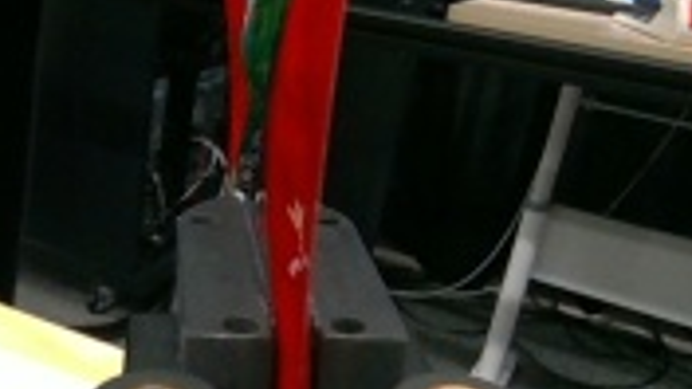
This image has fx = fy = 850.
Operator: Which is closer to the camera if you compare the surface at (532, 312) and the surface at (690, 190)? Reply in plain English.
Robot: The surface at (690, 190) is closest.
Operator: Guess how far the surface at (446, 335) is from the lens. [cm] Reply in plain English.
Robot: The camera is 194 centimeters from the surface at (446, 335).
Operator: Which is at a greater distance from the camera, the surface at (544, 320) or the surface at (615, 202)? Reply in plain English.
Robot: I'd go with the surface at (544, 320).
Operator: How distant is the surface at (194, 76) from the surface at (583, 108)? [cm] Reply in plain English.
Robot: Approximately 87 centimeters.
